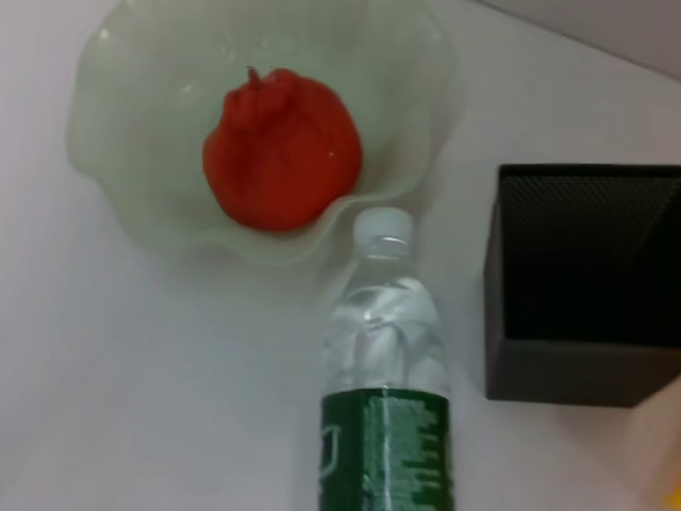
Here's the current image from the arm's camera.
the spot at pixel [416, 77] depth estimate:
37 cm
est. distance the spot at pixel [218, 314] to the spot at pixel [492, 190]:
17 cm
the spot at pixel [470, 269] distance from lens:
35 cm
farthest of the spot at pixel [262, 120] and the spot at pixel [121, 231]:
The spot at pixel [121, 231]
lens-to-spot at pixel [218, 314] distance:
36 cm
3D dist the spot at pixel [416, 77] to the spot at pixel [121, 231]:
20 cm
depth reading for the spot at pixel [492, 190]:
37 cm
